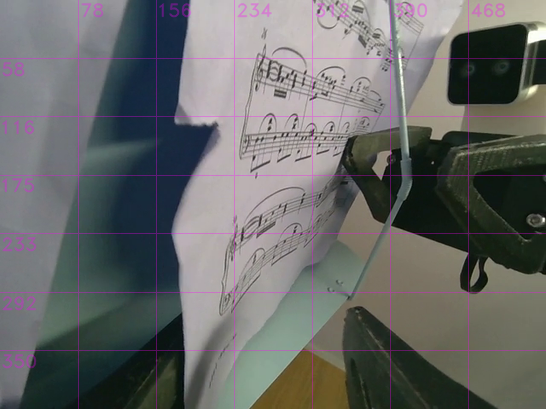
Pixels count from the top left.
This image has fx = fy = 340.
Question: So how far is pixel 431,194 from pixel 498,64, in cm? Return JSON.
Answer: {"answer_cm": 8.0}

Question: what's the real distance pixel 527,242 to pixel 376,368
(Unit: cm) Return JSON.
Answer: {"answer_cm": 12.8}

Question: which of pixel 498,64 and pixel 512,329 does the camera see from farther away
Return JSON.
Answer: {"answer": "pixel 512,329"}

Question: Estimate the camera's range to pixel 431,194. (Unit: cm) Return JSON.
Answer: {"answer_cm": 20.5}

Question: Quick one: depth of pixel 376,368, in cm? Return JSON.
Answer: {"answer_cm": 6.8}

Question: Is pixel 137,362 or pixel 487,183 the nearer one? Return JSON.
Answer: {"answer": "pixel 137,362"}

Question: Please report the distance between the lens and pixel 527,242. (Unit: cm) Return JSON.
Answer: {"answer_cm": 15.1}

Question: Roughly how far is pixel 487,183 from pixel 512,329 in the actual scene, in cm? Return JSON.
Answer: {"answer_cm": 62.2}

